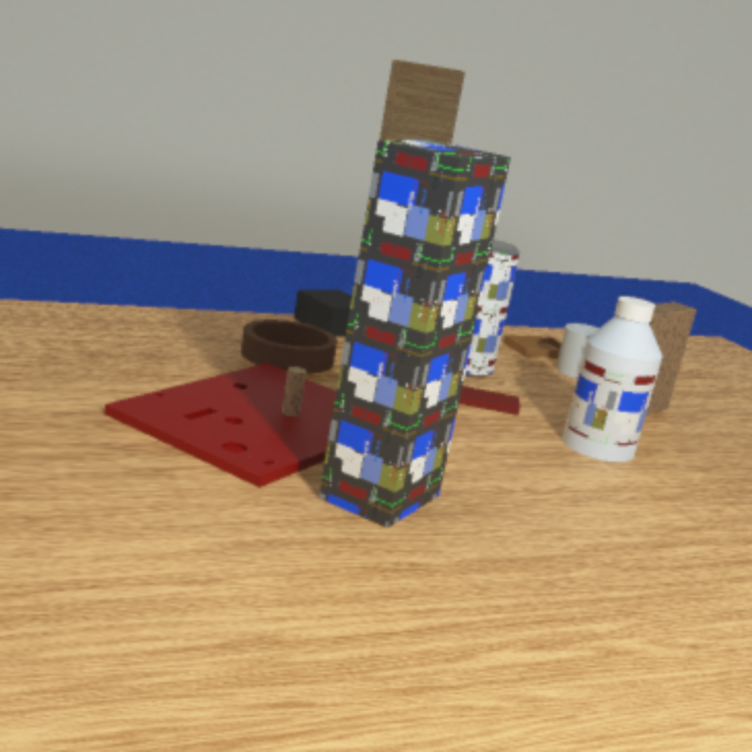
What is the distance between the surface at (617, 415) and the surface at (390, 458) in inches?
10.7
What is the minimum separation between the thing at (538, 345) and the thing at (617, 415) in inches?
8.7
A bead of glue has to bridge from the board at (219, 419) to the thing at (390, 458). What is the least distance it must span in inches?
1.3
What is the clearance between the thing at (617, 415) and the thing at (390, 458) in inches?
7.4
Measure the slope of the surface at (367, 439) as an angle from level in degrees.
90
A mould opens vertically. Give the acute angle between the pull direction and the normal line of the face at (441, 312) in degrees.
90
